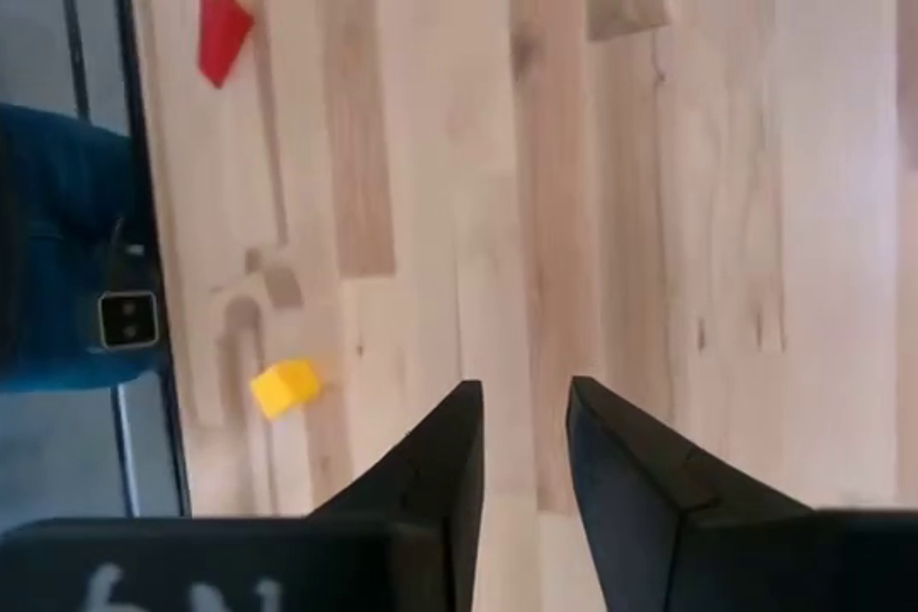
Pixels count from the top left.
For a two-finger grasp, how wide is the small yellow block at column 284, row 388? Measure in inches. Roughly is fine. 1in or so.
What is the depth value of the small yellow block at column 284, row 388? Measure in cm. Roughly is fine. 37cm from the camera.
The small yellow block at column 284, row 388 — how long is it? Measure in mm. Estimated 42mm.
